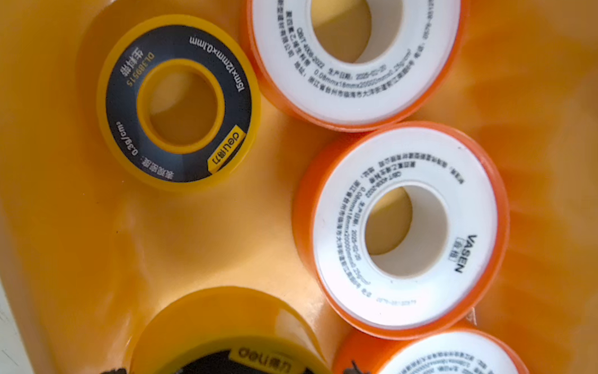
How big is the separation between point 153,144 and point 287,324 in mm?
68

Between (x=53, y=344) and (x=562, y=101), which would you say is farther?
(x=562, y=101)

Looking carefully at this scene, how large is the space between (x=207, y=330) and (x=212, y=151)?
0.060m

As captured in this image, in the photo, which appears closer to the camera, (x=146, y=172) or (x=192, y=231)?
(x=146, y=172)

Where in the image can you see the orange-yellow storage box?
(30,3)

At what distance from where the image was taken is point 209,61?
11.7 centimetres

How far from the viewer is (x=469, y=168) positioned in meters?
0.140

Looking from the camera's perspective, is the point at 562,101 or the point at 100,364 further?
the point at 562,101

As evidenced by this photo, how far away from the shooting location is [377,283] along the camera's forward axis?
0.138 meters

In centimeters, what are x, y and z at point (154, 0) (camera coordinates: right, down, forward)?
(-5.0, -6.0, 12.3)

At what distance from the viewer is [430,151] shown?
13.6 centimetres

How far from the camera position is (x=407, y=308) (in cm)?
14.2

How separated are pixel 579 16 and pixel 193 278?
0.144 m

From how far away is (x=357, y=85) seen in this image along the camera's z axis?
126 millimetres

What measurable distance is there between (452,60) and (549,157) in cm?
4.4

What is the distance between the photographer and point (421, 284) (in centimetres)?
14.2

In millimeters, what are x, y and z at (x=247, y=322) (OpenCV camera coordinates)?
(-11, 27, 79)

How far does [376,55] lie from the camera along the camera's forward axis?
0.129 m
